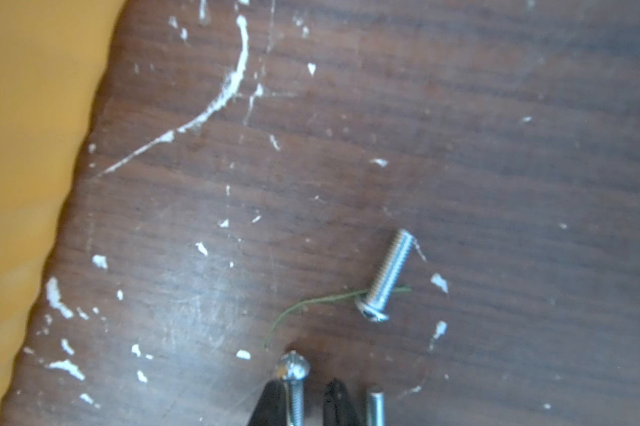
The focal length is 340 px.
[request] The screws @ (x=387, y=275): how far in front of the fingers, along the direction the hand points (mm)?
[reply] I'd say 11 millimeters.
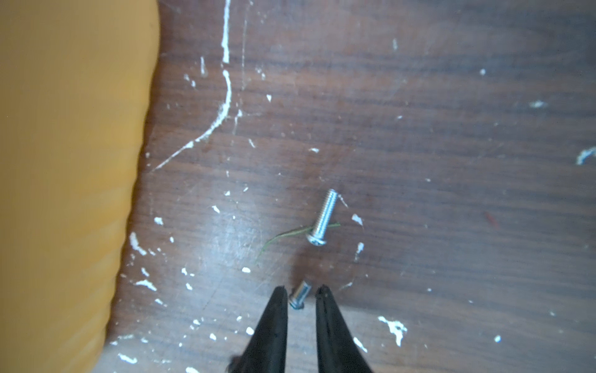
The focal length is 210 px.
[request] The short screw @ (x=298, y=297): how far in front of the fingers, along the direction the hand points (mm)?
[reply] I'd say 6 millimeters.
